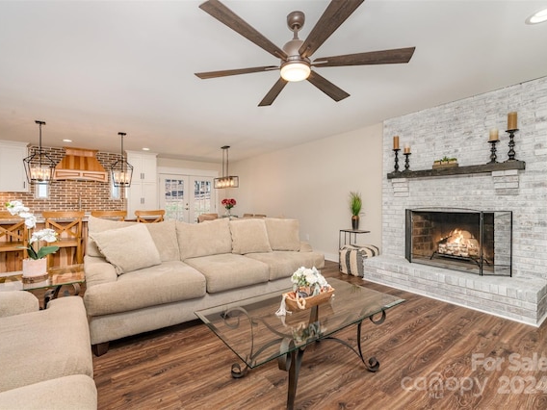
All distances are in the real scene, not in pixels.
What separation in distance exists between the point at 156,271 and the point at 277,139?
3.87 meters

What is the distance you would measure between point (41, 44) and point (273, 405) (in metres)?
3.22

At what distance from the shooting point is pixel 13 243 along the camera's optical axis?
347 cm

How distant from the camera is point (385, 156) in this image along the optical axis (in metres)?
4.47

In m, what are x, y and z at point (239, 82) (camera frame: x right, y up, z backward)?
(-0.38, 1.36, -2.95)

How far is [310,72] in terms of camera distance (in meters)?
1.96

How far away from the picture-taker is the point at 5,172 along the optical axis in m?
5.27

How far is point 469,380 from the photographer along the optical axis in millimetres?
1878

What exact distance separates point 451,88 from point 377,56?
78.3 inches

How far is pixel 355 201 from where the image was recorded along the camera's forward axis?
480cm

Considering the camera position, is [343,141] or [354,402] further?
[343,141]

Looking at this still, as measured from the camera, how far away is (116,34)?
205 cm

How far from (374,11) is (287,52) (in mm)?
686

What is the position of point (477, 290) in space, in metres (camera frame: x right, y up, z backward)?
(2.26, -0.95, -3.08)

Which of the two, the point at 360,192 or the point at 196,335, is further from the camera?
the point at 360,192

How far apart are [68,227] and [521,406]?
488 cm

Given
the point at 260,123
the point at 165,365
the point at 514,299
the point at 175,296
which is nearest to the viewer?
the point at 165,365

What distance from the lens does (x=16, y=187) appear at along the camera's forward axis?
5.40m

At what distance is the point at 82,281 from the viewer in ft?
7.05

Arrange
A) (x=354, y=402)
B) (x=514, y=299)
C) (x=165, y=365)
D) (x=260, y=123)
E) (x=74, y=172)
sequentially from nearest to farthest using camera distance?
1. (x=354, y=402)
2. (x=165, y=365)
3. (x=514, y=299)
4. (x=260, y=123)
5. (x=74, y=172)

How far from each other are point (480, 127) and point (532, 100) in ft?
1.68

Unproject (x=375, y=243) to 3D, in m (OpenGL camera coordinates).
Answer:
(1.73, -0.65, -4.67)
